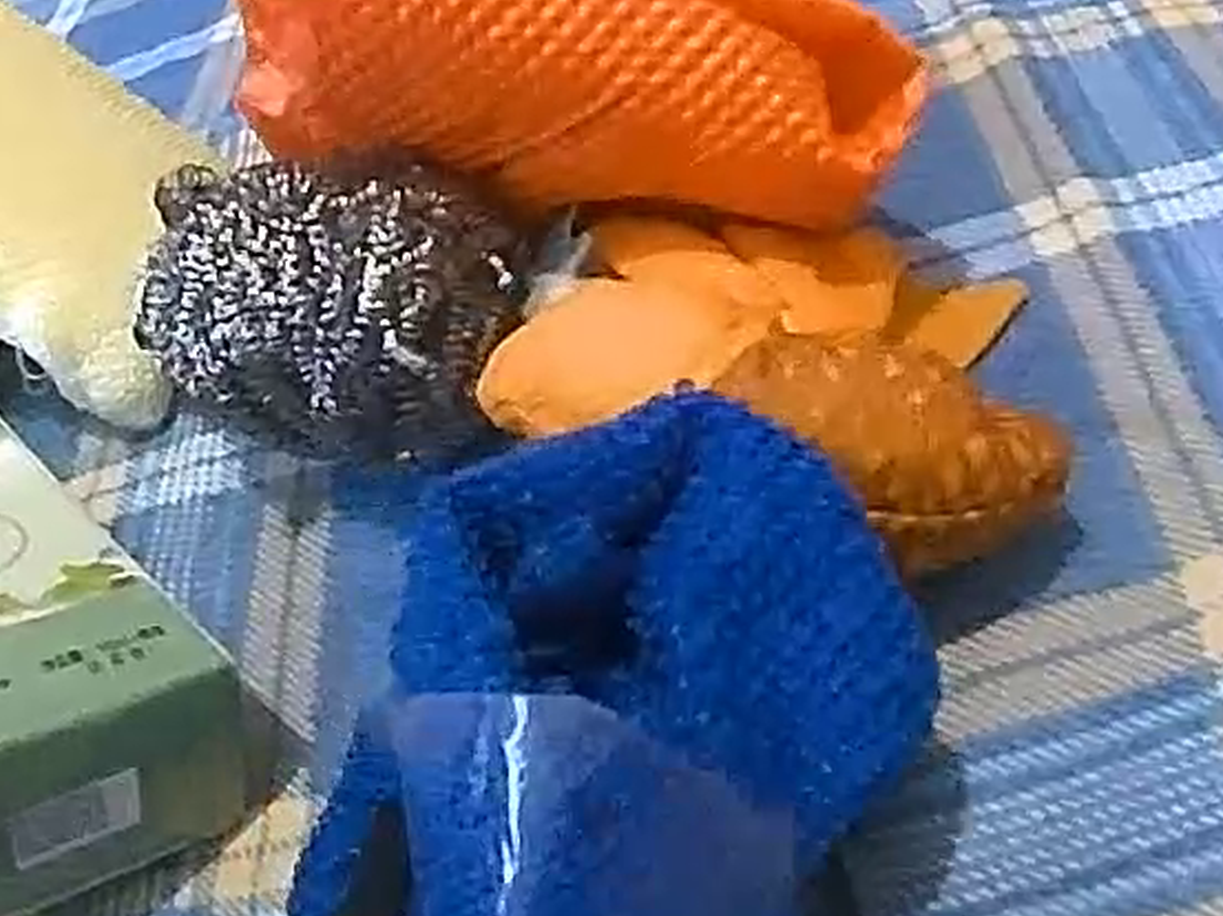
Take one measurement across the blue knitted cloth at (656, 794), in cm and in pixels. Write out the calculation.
True size ≈ 3.8 cm
Edge pixels: (391, 668), (806, 866)
Size in the image = √((806 - 391)² + (866 - 668)²) = 460 px
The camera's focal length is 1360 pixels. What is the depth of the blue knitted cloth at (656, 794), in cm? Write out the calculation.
Depth = focal length × true size / size in the image = 1360 × 3.8 / 460 = 11.2 cm
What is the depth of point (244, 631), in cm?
17.6
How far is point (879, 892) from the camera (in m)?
0.13
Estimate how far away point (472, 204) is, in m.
0.17
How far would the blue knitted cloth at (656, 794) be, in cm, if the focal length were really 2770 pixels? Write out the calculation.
Depth = focal length × true size / size in the image = 2770 × 3.8 / 460 = 22.9 cm
